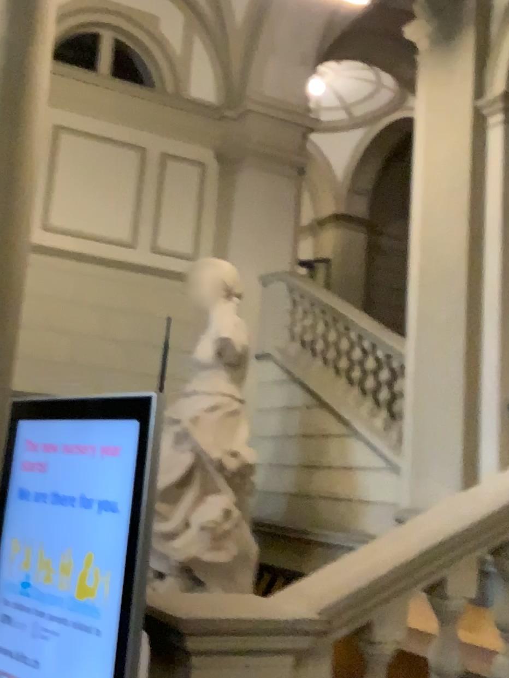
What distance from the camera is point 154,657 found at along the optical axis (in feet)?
7.66

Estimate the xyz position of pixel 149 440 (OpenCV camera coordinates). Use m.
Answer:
(-0.26, 0.25, 2.17)

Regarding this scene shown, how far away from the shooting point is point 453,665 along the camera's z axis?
2.82 metres

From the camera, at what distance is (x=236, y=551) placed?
8.84ft

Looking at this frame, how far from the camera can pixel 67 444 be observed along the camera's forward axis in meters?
2.41

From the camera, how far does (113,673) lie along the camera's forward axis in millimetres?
2098

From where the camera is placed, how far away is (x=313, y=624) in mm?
2486

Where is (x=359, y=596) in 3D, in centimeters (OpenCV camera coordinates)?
(30, 74, 259)

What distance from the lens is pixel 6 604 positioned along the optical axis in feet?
8.33

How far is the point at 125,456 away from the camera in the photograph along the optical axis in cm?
221

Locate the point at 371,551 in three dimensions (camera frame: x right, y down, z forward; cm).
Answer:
(35, 63, 266)

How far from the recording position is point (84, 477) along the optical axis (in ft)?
7.66
